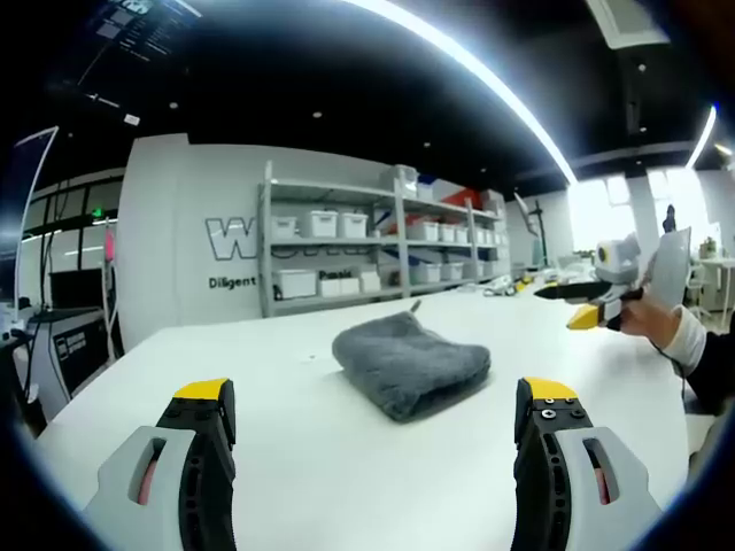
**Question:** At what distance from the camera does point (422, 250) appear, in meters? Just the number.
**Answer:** 3.769

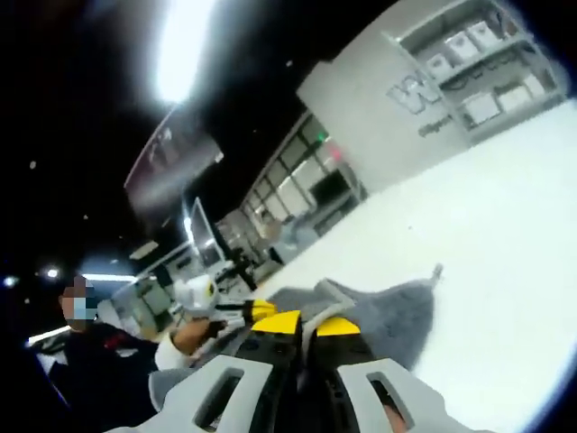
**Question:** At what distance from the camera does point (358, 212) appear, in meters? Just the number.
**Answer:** 0.862

